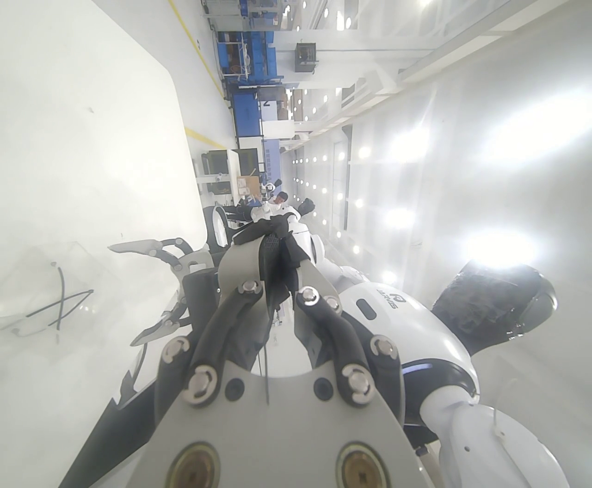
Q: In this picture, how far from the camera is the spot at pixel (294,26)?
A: The spot at pixel (294,26) sits about 173.7 inches away.
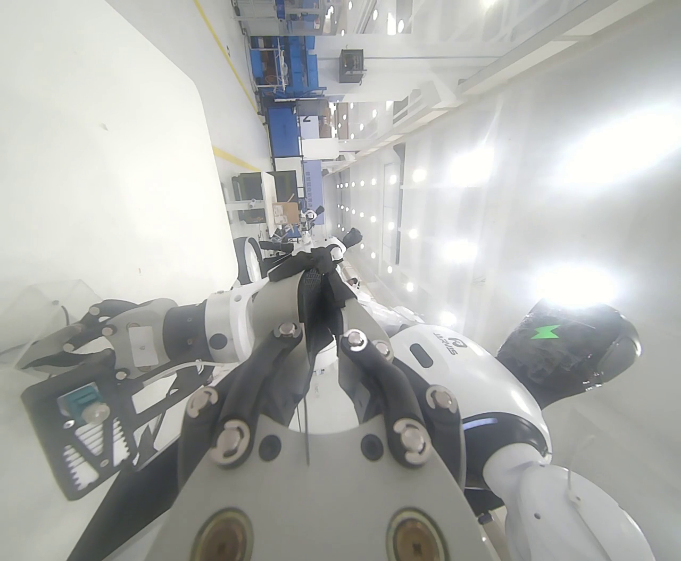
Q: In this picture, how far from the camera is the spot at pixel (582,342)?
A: The spot at pixel (582,342) sits about 18.1 inches away.
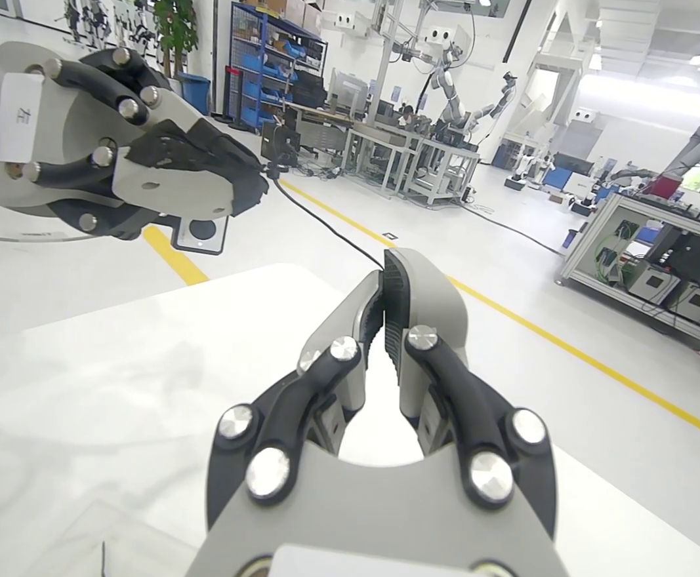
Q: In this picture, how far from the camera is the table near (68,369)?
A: The table near (68,369) sits about 13.7 inches away.
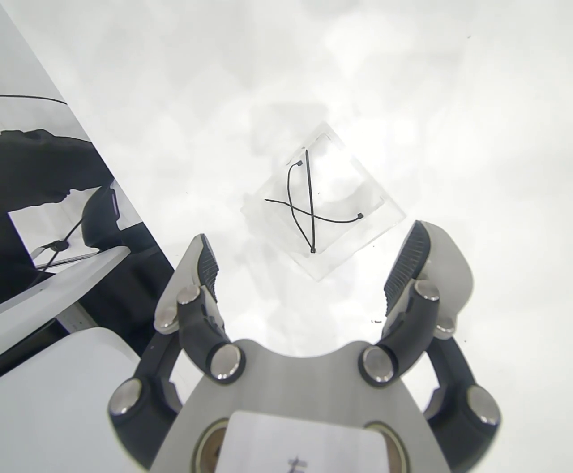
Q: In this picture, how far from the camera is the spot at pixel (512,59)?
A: The spot at pixel (512,59) sits about 5.7 inches away.
